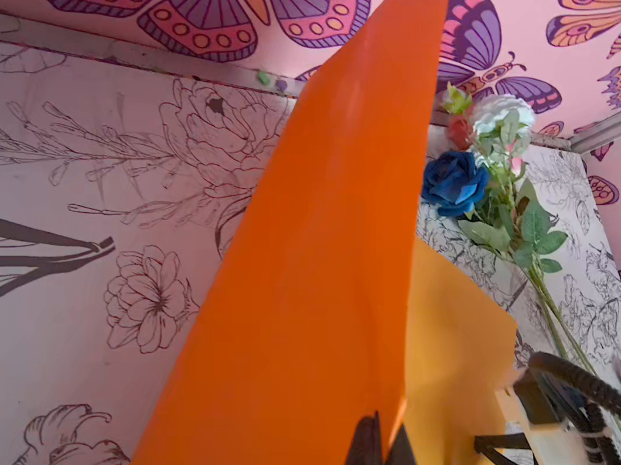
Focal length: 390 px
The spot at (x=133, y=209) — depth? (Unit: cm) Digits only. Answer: 30
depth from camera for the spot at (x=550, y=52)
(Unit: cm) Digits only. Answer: 44
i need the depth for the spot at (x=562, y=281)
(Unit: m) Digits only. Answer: 0.54
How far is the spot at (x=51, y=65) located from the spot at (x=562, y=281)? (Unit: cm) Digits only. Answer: 62
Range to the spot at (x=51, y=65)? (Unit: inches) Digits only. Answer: 12
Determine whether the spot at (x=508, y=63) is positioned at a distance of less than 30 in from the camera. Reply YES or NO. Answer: YES.
